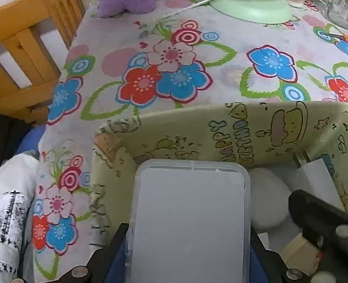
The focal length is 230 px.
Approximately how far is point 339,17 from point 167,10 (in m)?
0.385

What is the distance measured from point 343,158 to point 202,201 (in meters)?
0.136

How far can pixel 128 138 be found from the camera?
0.146 meters

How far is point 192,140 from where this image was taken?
0.155 m

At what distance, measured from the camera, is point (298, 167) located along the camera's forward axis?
17.7 cm

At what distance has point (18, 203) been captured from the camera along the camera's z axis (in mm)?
361

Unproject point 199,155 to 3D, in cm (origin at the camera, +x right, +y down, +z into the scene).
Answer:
(1.9, 1.1, 17.0)

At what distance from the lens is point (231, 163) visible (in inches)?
4.23

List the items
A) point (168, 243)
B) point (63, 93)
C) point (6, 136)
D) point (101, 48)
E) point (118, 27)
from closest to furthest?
1. point (168, 243)
2. point (63, 93)
3. point (101, 48)
4. point (118, 27)
5. point (6, 136)

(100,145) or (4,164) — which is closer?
(100,145)

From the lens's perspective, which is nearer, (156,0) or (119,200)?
(119,200)

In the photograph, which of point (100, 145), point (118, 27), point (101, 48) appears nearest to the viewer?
point (100, 145)

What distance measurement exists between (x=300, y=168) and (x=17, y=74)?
73.4 cm

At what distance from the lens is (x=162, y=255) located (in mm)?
90

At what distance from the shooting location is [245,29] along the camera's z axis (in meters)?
0.345

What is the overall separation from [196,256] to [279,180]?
0.124m

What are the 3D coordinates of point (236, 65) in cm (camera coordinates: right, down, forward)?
(8.6, -10.9, 29.6)

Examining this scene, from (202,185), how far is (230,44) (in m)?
0.289

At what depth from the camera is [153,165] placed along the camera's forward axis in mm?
110

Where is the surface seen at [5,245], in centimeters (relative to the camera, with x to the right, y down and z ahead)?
(-31.6, 17.8, 29.7)

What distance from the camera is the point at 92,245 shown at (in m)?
0.100

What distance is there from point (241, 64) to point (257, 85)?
0.150ft
